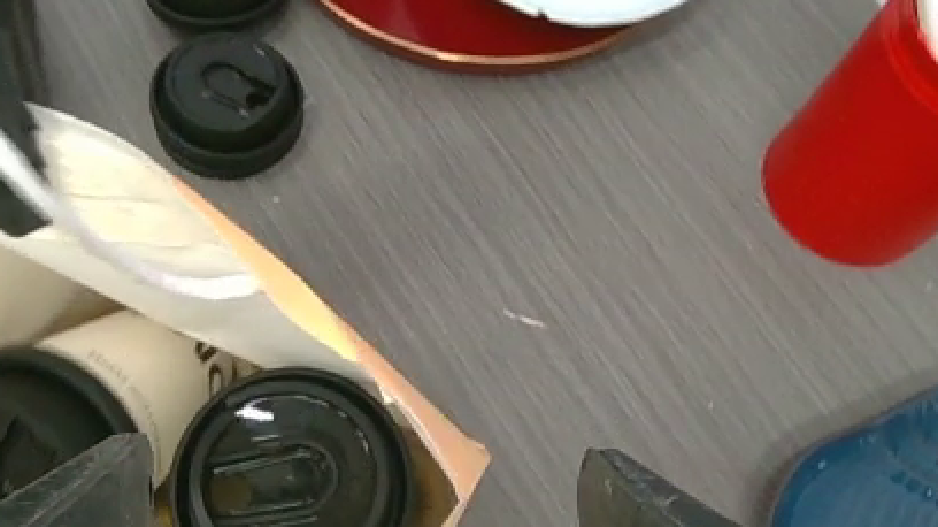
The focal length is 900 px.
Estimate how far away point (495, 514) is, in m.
0.48
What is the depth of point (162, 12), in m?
0.54
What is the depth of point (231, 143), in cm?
51.0
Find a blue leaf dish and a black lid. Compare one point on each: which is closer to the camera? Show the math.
Blue leaf dish: at (929, 502), depth ≈ 46.6 cm
Black lid: at (224, 93), depth ≈ 51.5 cm
Compare the depths: 46.6 < 51.5
Closer: blue leaf dish
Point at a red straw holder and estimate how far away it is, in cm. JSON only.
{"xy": [893, 150], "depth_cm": 43.9}
